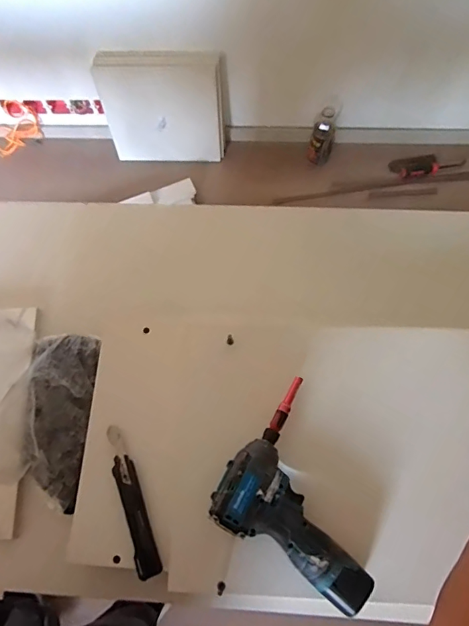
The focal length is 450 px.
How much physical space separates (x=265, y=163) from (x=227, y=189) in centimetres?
19.2

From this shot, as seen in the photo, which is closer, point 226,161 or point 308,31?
point 308,31

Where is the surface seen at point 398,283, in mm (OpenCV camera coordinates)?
(271, -48, 756)

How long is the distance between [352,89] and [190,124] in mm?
591

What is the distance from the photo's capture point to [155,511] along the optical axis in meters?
0.587

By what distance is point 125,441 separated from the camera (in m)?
0.616

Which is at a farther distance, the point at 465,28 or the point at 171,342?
the point at 465,28

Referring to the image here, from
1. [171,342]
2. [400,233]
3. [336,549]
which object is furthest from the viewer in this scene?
[400,233]

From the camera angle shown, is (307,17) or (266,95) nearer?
(307,17)

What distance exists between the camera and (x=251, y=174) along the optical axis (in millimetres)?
1753

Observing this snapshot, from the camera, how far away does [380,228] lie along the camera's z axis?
76.3 centimetres

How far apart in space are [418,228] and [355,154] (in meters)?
1.108

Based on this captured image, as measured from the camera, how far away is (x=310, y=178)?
1.751m

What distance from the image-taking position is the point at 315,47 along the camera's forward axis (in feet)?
4.980

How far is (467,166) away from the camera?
1746 millimetres

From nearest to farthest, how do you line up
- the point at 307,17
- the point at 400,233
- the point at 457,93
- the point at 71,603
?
the point at 400,233
the point at 71,603
the point at 307,17
the point at 457,93

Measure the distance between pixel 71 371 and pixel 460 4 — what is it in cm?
156.8

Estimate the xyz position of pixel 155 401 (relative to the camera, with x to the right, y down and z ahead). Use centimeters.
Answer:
(-11.0, 12.3, 63.6)

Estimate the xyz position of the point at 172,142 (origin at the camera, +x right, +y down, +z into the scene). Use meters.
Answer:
(-0.227, -0.623, 1.646)

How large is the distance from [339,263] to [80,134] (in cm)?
134.5

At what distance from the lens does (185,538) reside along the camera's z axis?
1.880 ft

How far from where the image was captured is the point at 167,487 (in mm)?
594

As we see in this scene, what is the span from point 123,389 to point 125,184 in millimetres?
1312
